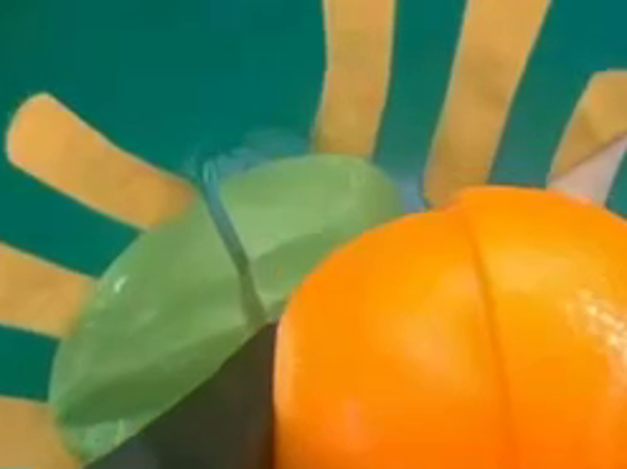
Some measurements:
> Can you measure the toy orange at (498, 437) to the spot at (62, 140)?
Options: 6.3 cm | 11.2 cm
11.2 cm
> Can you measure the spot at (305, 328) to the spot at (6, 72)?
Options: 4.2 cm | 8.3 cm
8.3 cm
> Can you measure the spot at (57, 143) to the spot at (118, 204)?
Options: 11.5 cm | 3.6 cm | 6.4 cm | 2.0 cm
2.0 cm
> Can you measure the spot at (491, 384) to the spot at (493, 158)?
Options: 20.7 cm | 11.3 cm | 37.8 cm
11.3 cm
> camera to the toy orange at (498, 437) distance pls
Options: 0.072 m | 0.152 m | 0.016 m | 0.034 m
0.072 m
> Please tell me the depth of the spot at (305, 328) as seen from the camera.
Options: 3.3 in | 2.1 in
3.3 in
